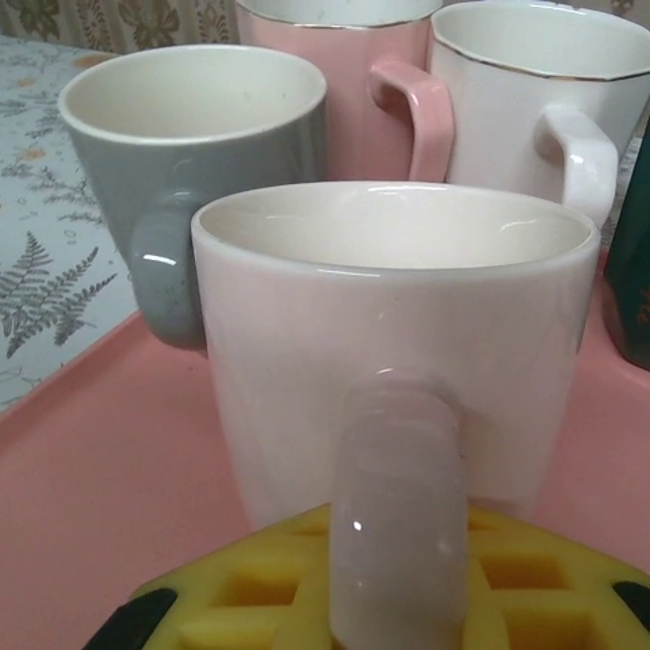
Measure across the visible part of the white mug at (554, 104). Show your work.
True size ≈ 7.2 cm
Opposite edges: (430, 69), (634, 128)
Size in pixels = √((634 - 430)² + (128 - 69)²) = 212 px
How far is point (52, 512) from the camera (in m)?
0.17
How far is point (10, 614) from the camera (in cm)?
14.7
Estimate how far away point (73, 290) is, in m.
0.25
